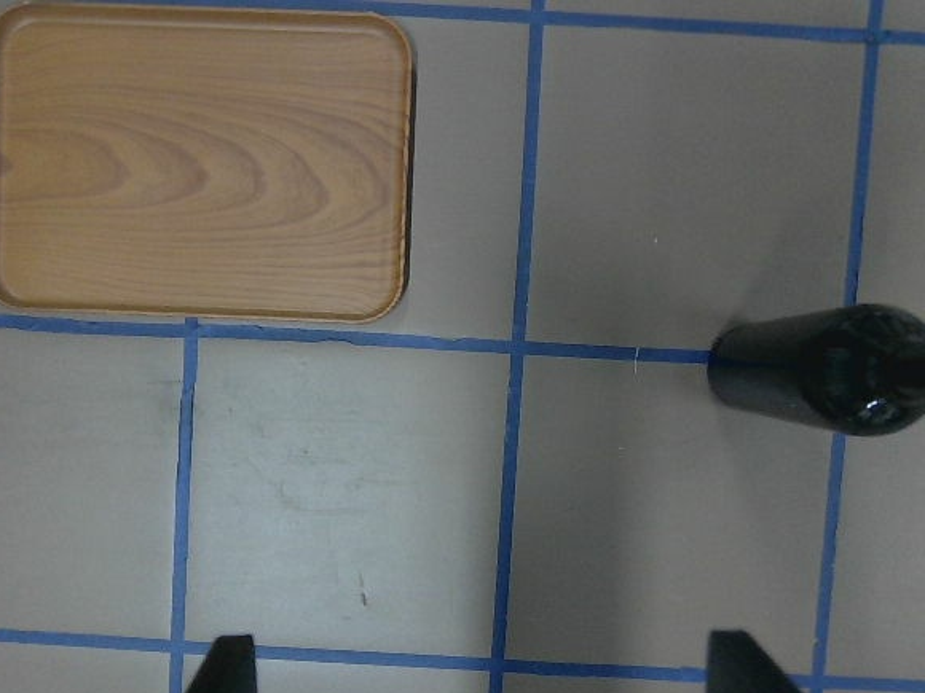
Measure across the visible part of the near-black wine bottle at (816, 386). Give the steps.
Actual size ~ 6.5 cm
Endpoints: (816, 313), (816, 426)
Size in pixels = 426 - 313 = 113 px
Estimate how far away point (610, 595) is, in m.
0.55
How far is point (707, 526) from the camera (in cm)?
54.7
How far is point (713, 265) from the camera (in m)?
0.54
